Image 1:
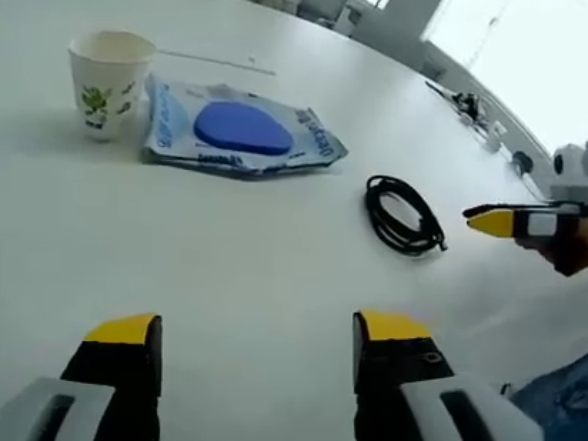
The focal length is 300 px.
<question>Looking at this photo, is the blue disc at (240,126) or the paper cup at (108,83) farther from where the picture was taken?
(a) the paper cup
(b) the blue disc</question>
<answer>b</answer>
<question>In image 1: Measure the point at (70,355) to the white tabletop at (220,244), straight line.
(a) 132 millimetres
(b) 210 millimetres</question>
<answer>a</answer>
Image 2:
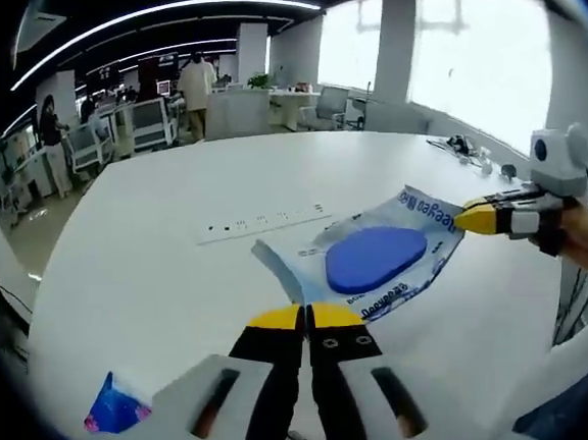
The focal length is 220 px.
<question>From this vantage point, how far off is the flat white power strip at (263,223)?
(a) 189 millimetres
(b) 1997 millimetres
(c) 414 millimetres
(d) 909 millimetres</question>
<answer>c</answer>
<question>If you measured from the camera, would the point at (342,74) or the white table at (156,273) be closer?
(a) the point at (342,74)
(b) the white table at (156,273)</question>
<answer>b</answer>
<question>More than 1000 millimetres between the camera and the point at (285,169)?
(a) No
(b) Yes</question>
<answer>a</answer>
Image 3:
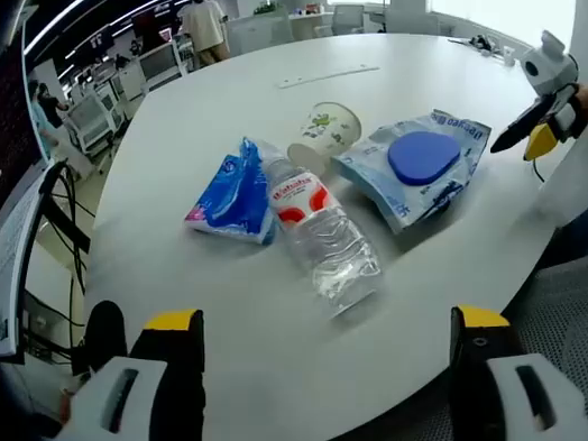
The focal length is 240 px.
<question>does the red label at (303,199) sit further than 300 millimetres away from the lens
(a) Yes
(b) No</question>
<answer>b</answer>
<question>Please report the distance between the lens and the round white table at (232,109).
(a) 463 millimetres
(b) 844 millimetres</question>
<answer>a</answer>
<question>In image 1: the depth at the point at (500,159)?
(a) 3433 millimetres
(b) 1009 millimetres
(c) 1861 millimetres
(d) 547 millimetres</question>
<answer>b</answer>
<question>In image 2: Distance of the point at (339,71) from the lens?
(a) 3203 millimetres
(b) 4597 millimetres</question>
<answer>a</answer>
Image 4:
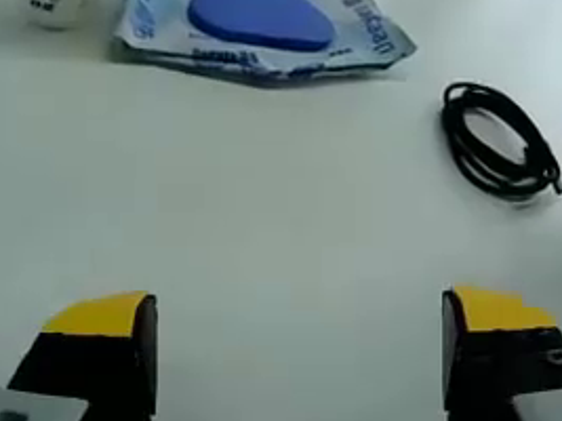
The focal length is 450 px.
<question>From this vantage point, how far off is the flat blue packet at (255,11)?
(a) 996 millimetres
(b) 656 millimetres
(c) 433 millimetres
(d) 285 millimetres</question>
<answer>d</answer>
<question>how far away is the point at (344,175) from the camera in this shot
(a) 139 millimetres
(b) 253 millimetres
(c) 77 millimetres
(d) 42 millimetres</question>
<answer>b</answer>
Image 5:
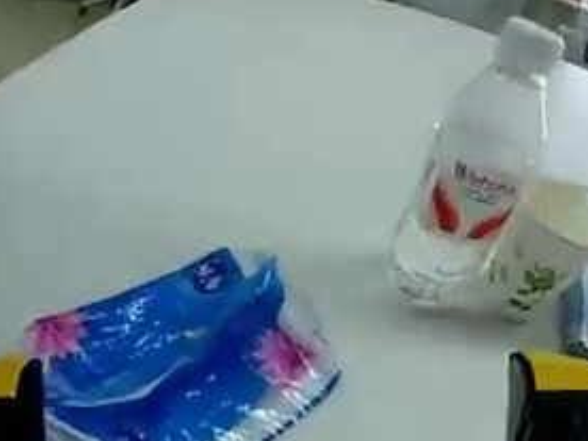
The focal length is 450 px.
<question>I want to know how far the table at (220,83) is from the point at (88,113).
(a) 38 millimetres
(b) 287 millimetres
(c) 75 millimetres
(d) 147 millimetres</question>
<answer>d</answer>
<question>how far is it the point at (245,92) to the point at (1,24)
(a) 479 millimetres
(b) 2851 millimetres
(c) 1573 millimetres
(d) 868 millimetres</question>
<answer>b</answer>
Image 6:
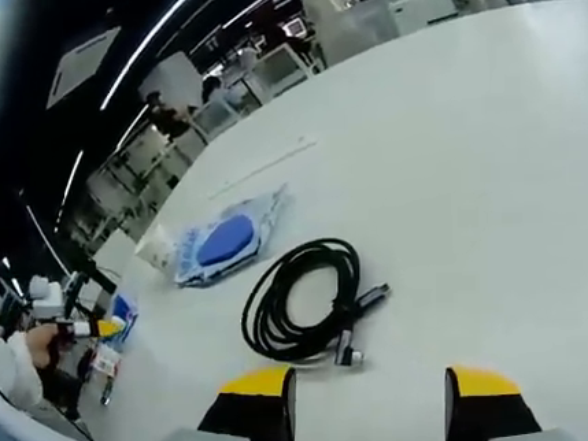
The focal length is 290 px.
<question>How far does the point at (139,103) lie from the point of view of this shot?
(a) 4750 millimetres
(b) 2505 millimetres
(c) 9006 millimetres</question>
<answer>a</answer>
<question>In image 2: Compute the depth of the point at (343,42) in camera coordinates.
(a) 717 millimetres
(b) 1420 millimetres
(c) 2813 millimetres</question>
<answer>c</answer>
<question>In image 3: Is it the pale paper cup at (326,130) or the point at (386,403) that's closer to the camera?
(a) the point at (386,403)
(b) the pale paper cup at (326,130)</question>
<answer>a</answer>
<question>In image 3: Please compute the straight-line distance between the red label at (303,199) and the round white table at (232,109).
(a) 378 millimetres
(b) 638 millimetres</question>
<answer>a</answer>
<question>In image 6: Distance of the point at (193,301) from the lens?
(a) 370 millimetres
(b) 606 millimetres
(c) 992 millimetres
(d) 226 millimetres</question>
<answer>a</answer>
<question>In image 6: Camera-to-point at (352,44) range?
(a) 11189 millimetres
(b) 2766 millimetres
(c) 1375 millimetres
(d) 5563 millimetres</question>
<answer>c</answer>
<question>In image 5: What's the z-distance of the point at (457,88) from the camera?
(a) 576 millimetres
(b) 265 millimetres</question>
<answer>a</answer>
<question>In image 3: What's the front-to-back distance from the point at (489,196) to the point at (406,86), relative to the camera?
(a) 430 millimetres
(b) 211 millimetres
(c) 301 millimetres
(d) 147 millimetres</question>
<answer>b</answer>
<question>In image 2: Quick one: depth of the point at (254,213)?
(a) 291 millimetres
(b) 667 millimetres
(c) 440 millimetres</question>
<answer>c</answer>
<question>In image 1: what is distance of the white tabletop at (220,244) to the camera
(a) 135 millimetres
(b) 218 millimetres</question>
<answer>b</answer>
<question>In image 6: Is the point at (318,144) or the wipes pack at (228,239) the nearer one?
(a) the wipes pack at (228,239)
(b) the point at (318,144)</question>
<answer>a</answer>
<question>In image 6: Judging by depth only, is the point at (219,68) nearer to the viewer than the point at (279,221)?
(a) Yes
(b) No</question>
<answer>b</answer>
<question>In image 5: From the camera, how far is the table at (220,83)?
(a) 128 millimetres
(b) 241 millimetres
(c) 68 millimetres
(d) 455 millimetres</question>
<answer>d</answer>
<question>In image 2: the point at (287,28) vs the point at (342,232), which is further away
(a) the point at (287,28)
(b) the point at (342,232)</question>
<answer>a</answer>
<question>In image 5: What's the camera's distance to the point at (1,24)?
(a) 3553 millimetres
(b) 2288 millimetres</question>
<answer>b</answer>
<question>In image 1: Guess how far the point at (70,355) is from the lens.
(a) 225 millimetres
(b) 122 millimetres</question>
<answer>b</answer>
